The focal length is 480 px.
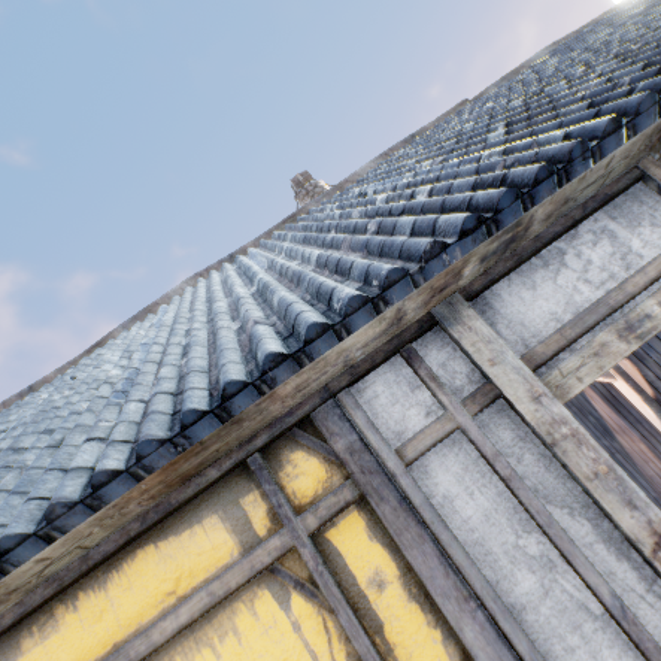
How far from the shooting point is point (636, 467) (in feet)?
19.8

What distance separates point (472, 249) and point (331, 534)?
4.54 feet

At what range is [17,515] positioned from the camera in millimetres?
1801

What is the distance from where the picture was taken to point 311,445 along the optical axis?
7.56ft

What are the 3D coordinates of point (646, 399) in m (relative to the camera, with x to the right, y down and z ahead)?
(3.23, 0.70, 4.85)

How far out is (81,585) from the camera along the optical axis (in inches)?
87.8

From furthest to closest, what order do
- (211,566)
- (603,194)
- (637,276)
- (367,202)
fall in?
(367,202), (603,194), (637,276), (211,566)

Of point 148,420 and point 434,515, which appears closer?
point 148,420

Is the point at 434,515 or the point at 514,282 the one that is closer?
the point at 434,515

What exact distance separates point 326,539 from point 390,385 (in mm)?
763

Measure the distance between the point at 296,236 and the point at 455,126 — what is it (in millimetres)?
2083

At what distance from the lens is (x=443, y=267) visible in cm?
193

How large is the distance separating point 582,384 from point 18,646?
9.27 feet

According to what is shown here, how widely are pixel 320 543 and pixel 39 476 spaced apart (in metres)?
1.37

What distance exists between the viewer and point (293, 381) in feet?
6.39

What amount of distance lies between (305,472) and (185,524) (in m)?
0.61

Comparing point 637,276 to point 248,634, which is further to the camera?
point 637,276

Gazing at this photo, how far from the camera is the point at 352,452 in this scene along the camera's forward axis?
7.31 feet

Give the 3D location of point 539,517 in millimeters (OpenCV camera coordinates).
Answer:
(883, 787, 2017)

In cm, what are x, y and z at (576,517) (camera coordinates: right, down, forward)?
(105, 79, 203)

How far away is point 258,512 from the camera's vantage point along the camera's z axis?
2.23 metres

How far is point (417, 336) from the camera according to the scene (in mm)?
2376

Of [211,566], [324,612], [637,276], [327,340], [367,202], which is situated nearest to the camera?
[327,340]
